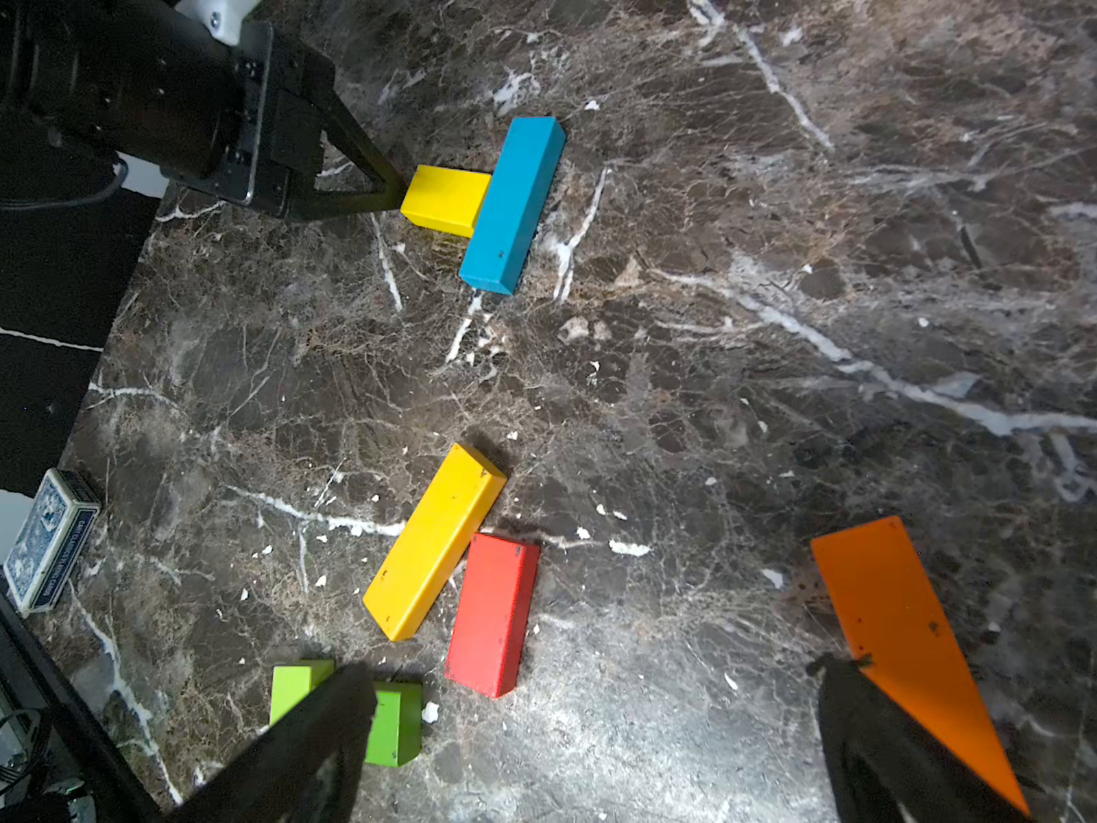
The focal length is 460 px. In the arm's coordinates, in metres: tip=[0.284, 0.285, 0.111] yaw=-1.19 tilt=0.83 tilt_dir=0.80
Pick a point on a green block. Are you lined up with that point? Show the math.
Green block: at (394, 735)
Going straight down, the gripper lands at: (691, 627)
Offset right in the image ≈ -0.135 m
Offset up in the image ≈ -0.049 m
Image right, in the arm's axes = (cos(yaw), sin(yaw)) = (cos(-1.19), sin(-1.19)) = (0.372, -0.928)
Image up, in the arm's axes = (-sin(yaw), cos(yaw)) = (0.928, 0.372)
Move = offset right × image right + offset up × image up = -0.135 × (0.372, -0.928) + (-0.049) × (0.928, 0.372) = (-0.096, 0.107) m
Target = tip + move = (0.284, 0.285) + (-0.096, 0.107) = (0.188, 0.392) m
Distance to move = √((-0.096)² + 0.107²) = 0.144 m
Lined up (within 0.02 m)? 0.144 ≥ 0.02, so no
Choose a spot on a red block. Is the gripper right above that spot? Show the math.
Red block: at (490, 615)
Going straight down, the gripper lands at: (691, 627)
Offset right in the image ≈ -0.084 m
Offset up in the image ≈ 0.002 m
Image right, in the arm's axes = (cos(yaw), sin(yaw)) = (cos(-1.19), sin(-1.19)) = (0.372, -0.928)
Image up, in the arm's axes = (-sin(yaw), cos(yaw)) = (0.928, 0.372)
Move = offset right × image right + offset up × image up = -0.084 × (0.372, -0.928) + 0.002 × (0.928, 0.372) = (-0.029, 0.079) m
Target = tip + move = (0.284, 0.285) + (-0.029, 0.079) = (0.255, 0.364) m
Distance to move = √((-0.029)² + 0.079²) = 0.084 m
Lined up (within 0.02 m)? 0.084 ≥ 0.02, so no
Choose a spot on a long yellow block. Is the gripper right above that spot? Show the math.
Long yellow block: at (467, 484)
Going straight down, the gripper lands at: (691, 627)
Offset right in the image ≈ -0.100 m
Offset up in the image ≈ 0.056 m
Image right, in the arm's axes = (cos(yaw), sin(yaw)) = (cos(-1.19), sin(-1.19)) = (0.372, -0.928)
Image up, in the arm's axes = (-sin(yaw), cos(yaw)) = (0.928, 0.372)
Move = offset right × image right + offset up × image up = -0.100 × (0.372, -0.928) + 0.056 × (0.928, 0.372) = (0.015, 0.114) m
Target = tip + move = (0.284, 0.285) + (0.015, 0.114) = (0.299, 0.399) m
Distance to move = √(0.015² + 0.114²) = 0.115 m
Lined up (within 0.02 m)? 0.115 ≥ 0.02, so no
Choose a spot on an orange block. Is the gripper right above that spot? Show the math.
Orange block: at (883, 595)
Going straight down, the gripper lands at: (691, 627)
Offset right in the image ≈ 0.066 m
Offset up in the image ≈ 0.014 m
Image right, in the arm's axes = (cos(yaw), sin(yaw)) = (cos(-1.19), sin(-1.19)) = (0.372, -0.928)
Image up, in the arm's axes = (-sin(yaw), cos(yaw)) = (0.928, 0.372)
Move = offset right × image right + offset up × image up = 0.066 × (0.372, -0.928) + 0.014 × (0.928, 0.372) = (0.038, -0.056) m
Target = tip + move = (0.284, 0.285) + (0.038, -0.056) = (0.322, 0.229) m
Distance to move = √(0.038² + (-0.056)²) = 0.068 m
Lined up (within 0.02 m)? 0.068 ≥ 0.02, so no
